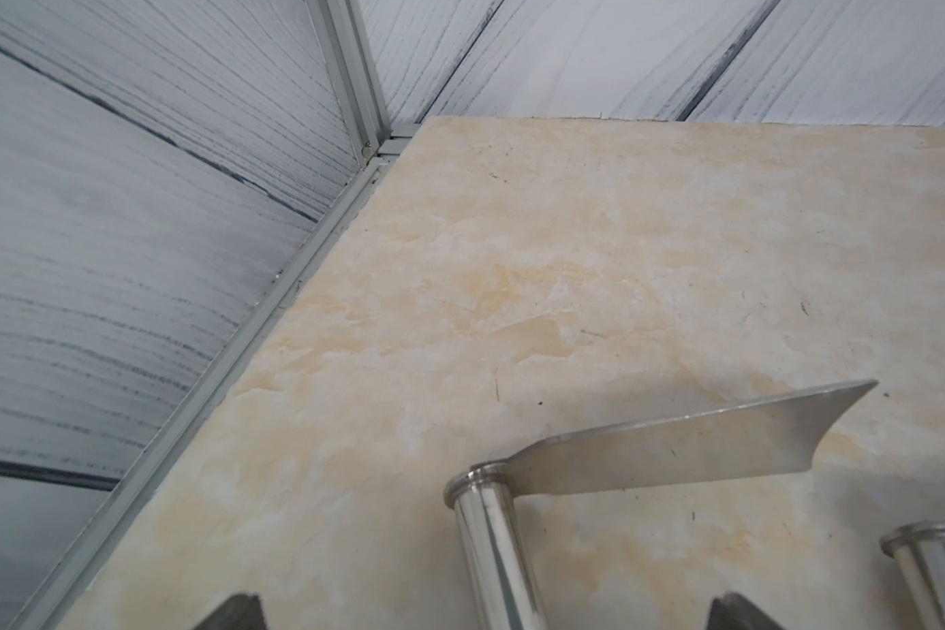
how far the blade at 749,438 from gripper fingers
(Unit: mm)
The gap is 109 millimetres.
